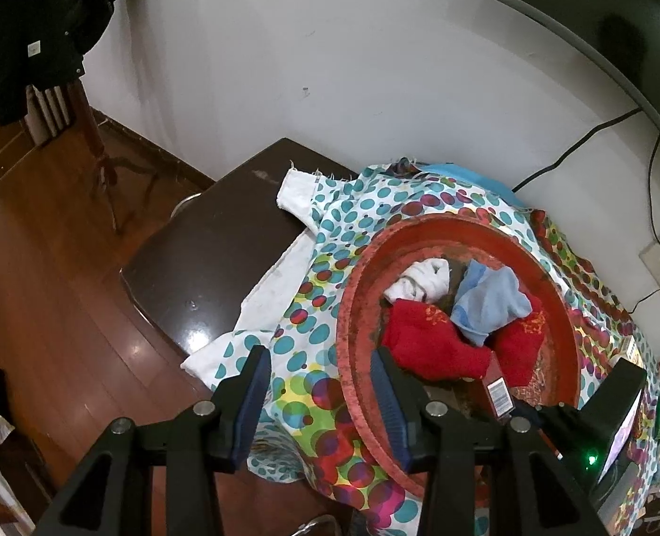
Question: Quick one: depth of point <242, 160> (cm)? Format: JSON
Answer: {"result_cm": 83.0}

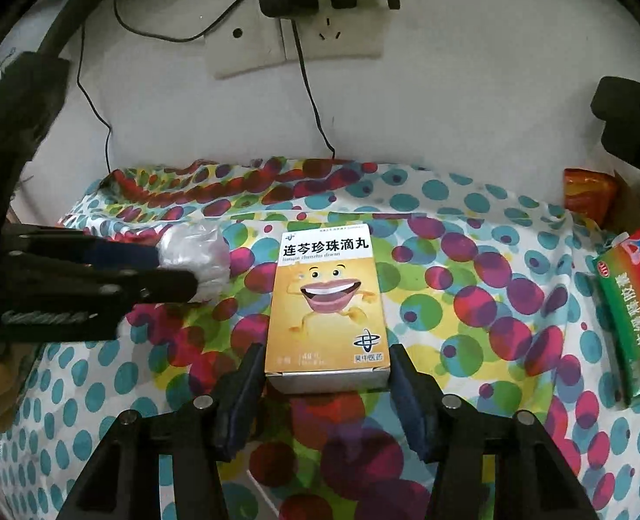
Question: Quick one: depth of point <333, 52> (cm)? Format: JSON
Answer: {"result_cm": 17.8}

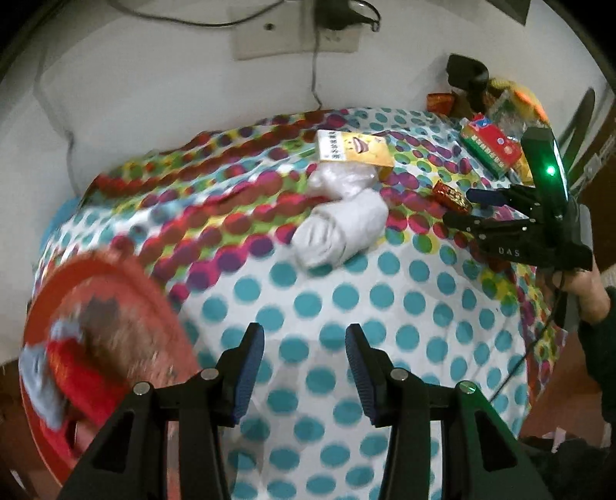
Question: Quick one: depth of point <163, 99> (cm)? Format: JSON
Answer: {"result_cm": 20.8}

